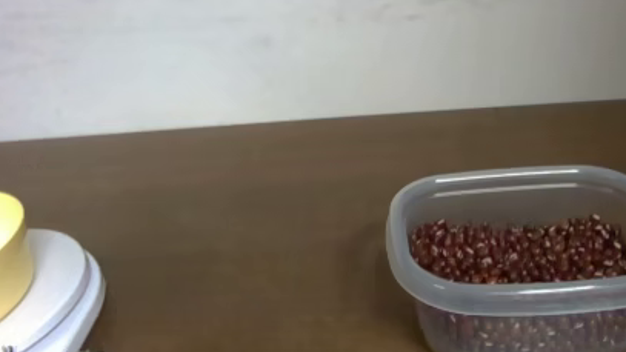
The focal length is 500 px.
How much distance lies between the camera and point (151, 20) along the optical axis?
1.890ft

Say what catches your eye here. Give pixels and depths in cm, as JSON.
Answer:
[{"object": "tub", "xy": [543, 269], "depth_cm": 28.1}, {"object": "scale", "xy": [42, 314], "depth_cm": 31.1}]

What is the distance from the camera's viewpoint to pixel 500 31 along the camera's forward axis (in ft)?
1.823

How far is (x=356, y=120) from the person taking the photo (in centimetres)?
60.2

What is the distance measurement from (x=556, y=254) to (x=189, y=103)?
1.515 ft

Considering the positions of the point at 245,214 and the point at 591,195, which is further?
the point at 245,214

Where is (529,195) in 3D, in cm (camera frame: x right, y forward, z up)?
(14.4, 31.8, -1.3)

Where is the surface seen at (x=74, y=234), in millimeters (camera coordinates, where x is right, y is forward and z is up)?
(-207, 454, -52)

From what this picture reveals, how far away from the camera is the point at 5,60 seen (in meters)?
0.608

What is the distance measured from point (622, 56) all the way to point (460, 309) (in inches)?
19.01

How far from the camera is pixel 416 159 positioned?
505mm

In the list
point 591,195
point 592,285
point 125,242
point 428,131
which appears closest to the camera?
point 592,285

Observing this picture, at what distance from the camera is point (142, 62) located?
0.600 m

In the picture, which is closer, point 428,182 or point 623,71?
point 428,182

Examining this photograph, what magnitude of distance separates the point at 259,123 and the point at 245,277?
28.9 centimetres

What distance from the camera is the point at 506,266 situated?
282 mm

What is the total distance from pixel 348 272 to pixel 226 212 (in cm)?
14.4

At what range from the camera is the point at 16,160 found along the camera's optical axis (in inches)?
23.84
